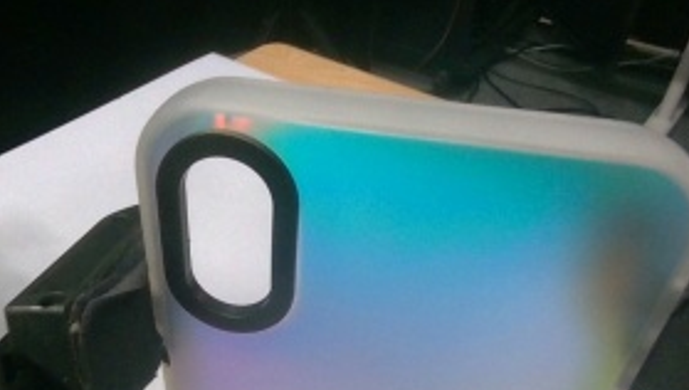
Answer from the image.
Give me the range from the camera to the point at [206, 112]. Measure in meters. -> About 0.061 m.
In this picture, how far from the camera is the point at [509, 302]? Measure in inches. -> About 2.8 in.
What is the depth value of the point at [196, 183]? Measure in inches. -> About 16.7 in.
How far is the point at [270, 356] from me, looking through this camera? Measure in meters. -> About 0.076 m.
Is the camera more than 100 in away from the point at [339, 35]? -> Nope.
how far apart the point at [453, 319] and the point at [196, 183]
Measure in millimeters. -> About 376 mm.
